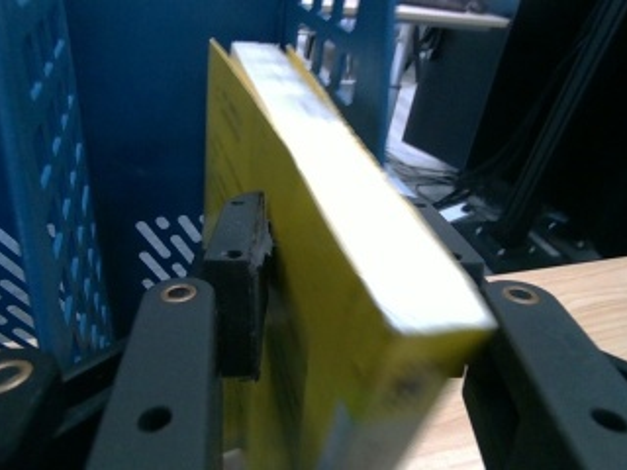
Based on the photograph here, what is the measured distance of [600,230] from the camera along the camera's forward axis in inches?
55.50

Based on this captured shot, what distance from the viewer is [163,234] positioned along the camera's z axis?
0.217m

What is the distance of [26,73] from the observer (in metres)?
0.081

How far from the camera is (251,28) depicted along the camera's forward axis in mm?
173

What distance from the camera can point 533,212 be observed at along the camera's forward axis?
4.959 ft

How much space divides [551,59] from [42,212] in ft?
5.295

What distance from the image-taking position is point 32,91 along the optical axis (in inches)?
3.40

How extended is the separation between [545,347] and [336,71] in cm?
8.7

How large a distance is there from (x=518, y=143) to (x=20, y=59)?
1707 mm

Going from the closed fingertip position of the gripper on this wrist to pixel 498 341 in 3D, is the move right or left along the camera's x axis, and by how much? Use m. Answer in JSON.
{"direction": "right", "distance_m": 0.023}

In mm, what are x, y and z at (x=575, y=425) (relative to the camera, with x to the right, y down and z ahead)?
(30, 22, 50)

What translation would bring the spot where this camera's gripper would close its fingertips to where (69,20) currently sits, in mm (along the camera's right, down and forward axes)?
(-96, -81, 41)

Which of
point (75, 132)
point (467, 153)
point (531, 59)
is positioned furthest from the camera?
point (467, 153)

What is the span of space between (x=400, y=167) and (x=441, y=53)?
520 mm

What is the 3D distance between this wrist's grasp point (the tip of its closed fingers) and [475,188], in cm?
183.2

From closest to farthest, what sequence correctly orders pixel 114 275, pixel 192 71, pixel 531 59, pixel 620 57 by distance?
1. pixel 192 71
2. pixel 114 275
3. pixel 620 57
4. pixel 531 59

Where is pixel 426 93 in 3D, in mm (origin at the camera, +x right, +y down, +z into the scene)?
(498, -630, 1903)

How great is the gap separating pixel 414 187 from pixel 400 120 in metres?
0.403

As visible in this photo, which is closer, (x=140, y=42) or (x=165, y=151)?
(x=140, y=42)

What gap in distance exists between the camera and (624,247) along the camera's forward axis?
136.0cm

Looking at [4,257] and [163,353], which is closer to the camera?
[163,353]

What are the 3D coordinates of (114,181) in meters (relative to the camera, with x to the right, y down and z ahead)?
(-0.092, -0.025, 0.192)

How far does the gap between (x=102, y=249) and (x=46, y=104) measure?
0.377 feet

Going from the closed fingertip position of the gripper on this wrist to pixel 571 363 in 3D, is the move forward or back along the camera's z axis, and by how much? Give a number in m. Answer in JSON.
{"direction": "back", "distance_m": 0.052}

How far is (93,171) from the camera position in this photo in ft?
0.612

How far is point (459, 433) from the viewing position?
0.948 feet

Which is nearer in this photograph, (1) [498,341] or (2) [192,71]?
(1) [498,341]
